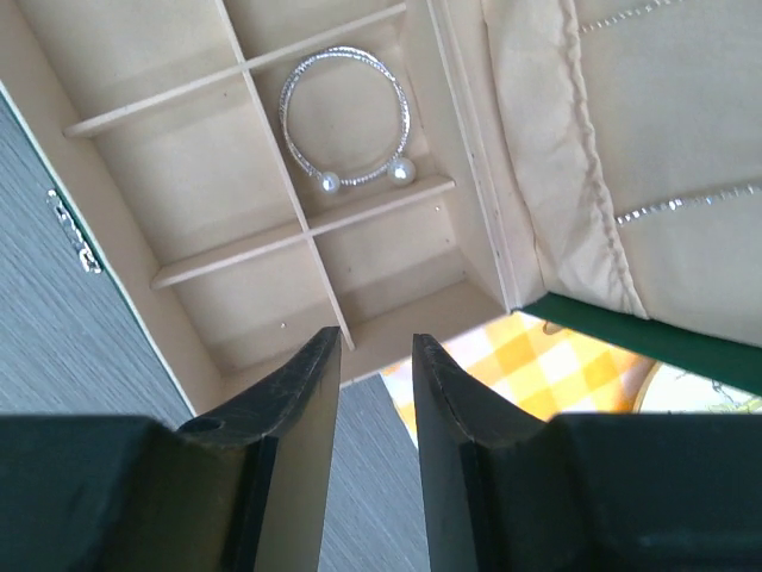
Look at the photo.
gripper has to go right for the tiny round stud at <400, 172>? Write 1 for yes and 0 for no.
1
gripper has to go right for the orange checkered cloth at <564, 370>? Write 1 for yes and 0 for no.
1
